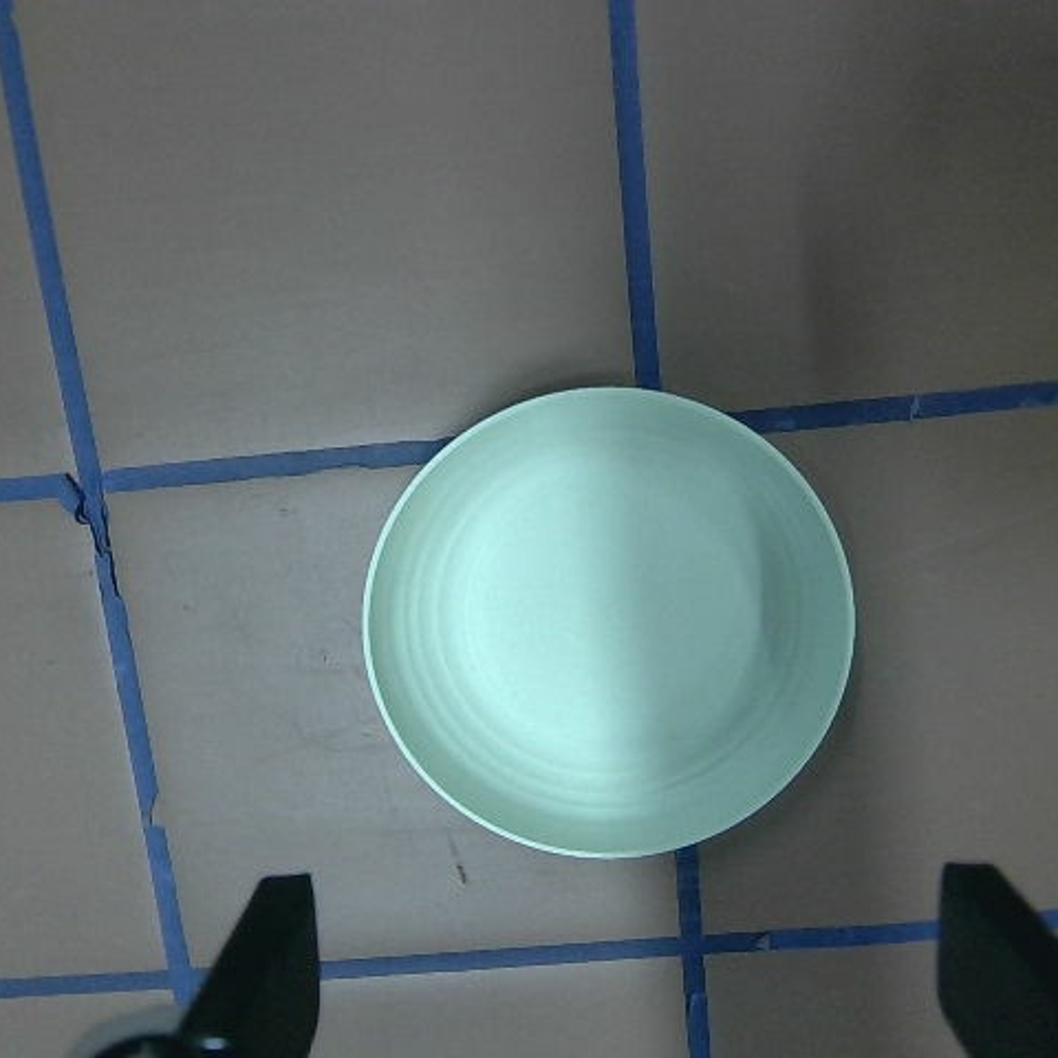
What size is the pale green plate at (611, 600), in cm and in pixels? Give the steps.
Physical size ~ 19.9 cm
Opposite edges: (364, 622), (851, 622)
Apparent size = 851 - 364 = 487 px
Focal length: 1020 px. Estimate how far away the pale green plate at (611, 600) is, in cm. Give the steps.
Distance = focal length * physical size / apparent size = 1020 * 19.9 / 487 = 41.7 cm
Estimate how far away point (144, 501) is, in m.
0.439
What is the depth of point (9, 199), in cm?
41.5
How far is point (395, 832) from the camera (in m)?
0.468
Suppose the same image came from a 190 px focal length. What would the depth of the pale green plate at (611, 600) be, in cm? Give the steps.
Distance = focal length * physical size / apparent size = 190 * 19.9 / 487 = 7.8 cm
